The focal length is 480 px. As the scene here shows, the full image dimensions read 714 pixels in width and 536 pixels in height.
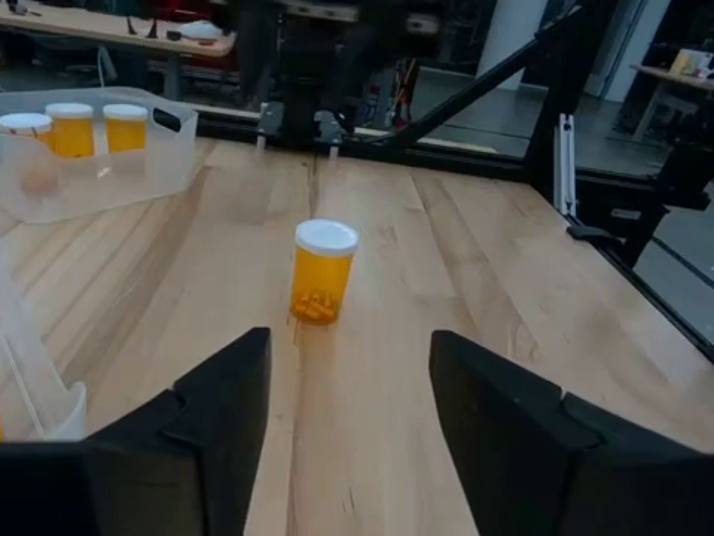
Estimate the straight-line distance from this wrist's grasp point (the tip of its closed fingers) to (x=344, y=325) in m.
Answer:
0.251

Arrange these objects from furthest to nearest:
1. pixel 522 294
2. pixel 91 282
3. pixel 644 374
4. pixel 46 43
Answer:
1. pixel 46 43
2. pixel 522 294
3. pixel 644 374
4. pixel 91 282

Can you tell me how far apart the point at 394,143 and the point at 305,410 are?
0.523 meters

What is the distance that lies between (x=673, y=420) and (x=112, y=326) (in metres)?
0.381

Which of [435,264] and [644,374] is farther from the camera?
[435,264]

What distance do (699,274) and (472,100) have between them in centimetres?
236.7

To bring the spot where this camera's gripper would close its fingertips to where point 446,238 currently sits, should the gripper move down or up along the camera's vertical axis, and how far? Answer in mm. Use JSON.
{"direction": "up", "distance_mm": 51}

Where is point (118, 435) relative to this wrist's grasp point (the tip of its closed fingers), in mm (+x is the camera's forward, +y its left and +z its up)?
(-52, 30, -1)

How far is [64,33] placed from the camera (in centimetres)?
175.9

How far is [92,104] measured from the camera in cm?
53.5

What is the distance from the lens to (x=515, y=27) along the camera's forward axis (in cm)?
420.8

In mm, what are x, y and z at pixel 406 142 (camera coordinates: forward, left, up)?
(725, -72, 186)

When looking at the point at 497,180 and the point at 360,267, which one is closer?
the point at 360,267

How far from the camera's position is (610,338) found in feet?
1.361

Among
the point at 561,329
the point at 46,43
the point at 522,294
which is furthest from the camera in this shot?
the point at 46,43

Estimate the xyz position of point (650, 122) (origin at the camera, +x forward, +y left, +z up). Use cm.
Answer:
(412.0, -237.4, 117.8)

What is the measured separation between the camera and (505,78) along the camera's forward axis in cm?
69.0

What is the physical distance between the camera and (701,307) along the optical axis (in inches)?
89.81

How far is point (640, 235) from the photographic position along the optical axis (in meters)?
0.797

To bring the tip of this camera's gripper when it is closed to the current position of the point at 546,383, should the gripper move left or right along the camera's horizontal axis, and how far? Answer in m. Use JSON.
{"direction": "right", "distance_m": 0.030}

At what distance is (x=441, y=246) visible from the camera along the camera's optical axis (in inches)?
20.14

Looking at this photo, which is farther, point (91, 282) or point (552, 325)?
point (552, 325)

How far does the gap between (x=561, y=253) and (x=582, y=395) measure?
9.61 inches

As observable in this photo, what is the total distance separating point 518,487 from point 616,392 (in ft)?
1.079

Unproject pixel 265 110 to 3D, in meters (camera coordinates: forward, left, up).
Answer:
(0.728, 0.141, 0.240)

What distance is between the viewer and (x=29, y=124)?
15.74 inches

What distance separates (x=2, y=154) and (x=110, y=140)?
0.104 meters
